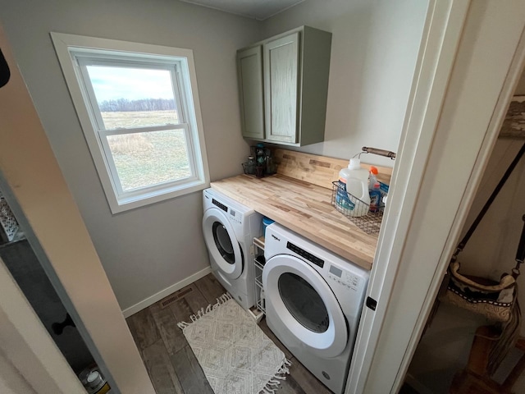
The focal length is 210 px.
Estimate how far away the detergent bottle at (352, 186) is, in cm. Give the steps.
Opposite edges: (354, 157), (353, 217)
Physical span: about 35.1 cm
Span in the image = sqrt((354 - 353)^2 + (217 - 157)^2) = 60 px
Depth = focal length * physical span / span in the image = 210 * 35.1 / 60 = 122.8 cm
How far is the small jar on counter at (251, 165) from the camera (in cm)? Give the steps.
Opposite edges: (251, 155), (251, 175)
Physical span: about 18.8 cm
Span in the image = 175 - 155 = 20 px
Depth = focal length * physical span / span in the image = 210 * 18.8 / 20 = 197.4 cm
